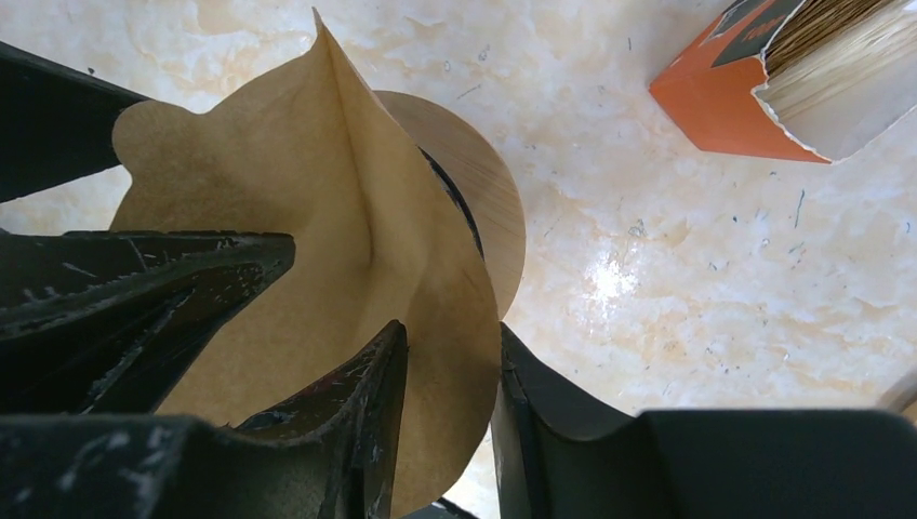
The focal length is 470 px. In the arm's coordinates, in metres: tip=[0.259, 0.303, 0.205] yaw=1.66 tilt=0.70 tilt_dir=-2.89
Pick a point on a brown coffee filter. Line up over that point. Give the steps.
Brown coffee filter: at (297, 162)
Spot straight below the gripper: (446, 327)
Gap right in the image ≈ -0.039 m
Gap up in the image ≈ 0.051 m
Image right, in the arm's axes = (cos(yaw), sin(yaw)) = (cos(1.66), sin(1.66)) = (-0.089, 0.996)
Image up, in the arm's axes = (-sin(yaw), cos(yaw)) = (-0.996, -0.089)
Move = gap right * image right + gap up * image up = -0.039 * (-0.089, 0.996) + 0.051 * (-0.996, -0.089) = (-0.047, -0.043) m
Target = tip + move = (0.259, 0.303) + (-0.047, -0.043) = (0.212, 0.260) m
Distance to move = sqrt((-0.047)^2 + (-0.043)^2) = 0.064 m
Lined up to begin with (within 0.02 m)? 0.064 >= 0.02, so no
